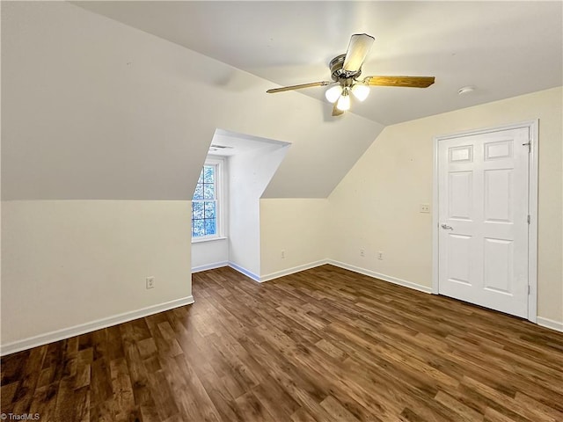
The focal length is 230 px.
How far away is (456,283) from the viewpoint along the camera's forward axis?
9.70 feet

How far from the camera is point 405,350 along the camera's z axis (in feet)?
6.62

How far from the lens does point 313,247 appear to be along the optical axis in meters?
4.36

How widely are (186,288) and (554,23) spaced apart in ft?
13.0

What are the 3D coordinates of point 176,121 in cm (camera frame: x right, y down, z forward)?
(-97, -83, 212)

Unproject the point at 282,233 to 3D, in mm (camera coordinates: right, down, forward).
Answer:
(23, 383, 3896)

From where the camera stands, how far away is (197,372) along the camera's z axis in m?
1.76

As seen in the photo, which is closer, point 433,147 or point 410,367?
point 410,367

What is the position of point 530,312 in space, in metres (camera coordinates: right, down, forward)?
(2.66, 1.09, 2.44)

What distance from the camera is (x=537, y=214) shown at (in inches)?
94.0

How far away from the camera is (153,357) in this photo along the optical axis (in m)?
1.92

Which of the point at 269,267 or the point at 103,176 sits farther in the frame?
the point at 269,267

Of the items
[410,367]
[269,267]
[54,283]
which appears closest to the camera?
[410,367]

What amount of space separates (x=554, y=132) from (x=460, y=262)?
1637 millimetres

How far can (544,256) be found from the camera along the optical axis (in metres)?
2.37

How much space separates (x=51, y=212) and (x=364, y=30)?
120 inches

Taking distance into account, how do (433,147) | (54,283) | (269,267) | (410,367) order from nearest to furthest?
(410,367), (54,283), (433,147), (269,267)

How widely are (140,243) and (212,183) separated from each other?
2.12 metres

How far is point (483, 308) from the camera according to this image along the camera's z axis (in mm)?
2748

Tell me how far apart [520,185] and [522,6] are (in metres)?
1.89

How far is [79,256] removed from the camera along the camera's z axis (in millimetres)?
2289

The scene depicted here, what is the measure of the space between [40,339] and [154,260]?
1.11 m

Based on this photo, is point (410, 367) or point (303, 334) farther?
point (303, 334)
